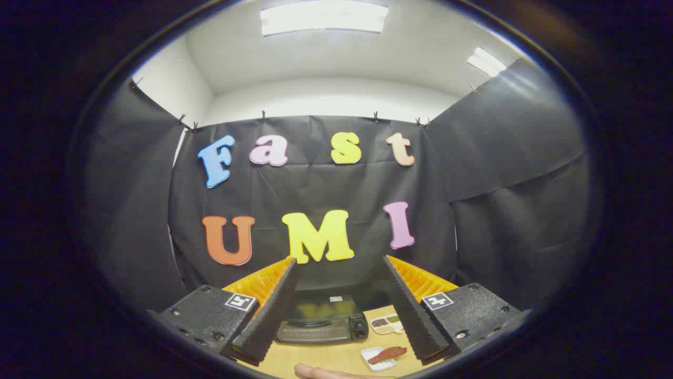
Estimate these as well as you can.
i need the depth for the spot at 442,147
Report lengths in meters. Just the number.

1.058

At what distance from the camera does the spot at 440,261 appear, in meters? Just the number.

0.869

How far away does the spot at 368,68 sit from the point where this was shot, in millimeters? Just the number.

1488

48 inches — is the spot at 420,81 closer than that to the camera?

no

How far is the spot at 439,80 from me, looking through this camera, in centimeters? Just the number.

155.3

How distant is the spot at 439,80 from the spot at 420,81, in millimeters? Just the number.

314

